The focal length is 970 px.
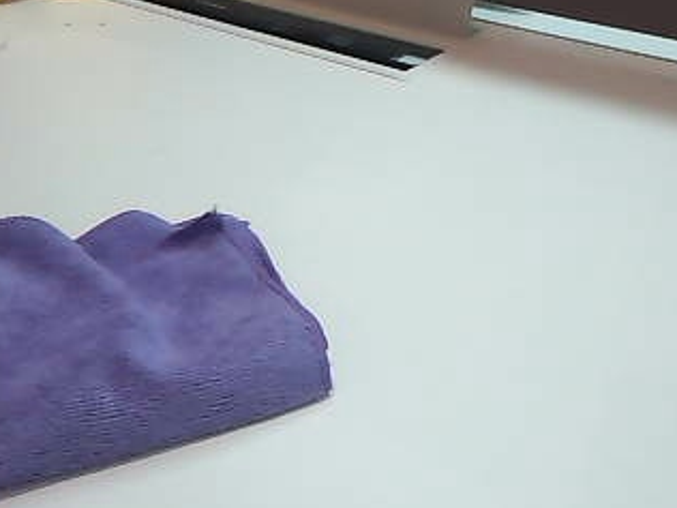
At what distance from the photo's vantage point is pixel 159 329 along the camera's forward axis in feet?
1.416

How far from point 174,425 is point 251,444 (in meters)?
0.032

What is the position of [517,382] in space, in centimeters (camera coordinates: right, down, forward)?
(7.9, 5.6, 43.1)

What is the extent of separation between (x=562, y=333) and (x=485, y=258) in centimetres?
7.2

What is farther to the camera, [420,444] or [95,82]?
[95,82]

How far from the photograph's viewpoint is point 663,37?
0.733 metres

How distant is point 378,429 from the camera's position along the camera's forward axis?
0.409 metres

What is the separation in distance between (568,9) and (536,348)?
411mm

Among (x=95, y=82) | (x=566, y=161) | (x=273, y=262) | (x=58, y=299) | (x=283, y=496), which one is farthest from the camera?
(x=95, y=82)

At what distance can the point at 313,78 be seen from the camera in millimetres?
744

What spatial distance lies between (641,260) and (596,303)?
0.050 meters

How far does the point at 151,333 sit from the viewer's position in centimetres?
42.5

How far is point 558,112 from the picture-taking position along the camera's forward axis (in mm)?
677

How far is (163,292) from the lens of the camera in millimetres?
471

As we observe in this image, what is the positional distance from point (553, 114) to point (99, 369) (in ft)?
1.302

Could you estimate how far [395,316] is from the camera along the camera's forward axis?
0.475 metres

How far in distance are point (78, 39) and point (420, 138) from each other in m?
0.349

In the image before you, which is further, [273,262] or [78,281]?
[273,262]

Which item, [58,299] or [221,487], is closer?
[221,487]

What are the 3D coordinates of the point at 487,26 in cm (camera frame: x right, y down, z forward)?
(12.9, -19.7, 83.3)

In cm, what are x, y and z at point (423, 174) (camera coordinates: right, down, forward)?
(5.3, -4.9, 60.2)

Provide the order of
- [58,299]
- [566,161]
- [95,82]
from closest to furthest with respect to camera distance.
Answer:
[58,299], [566,161], [95,82]

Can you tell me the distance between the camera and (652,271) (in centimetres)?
50.3
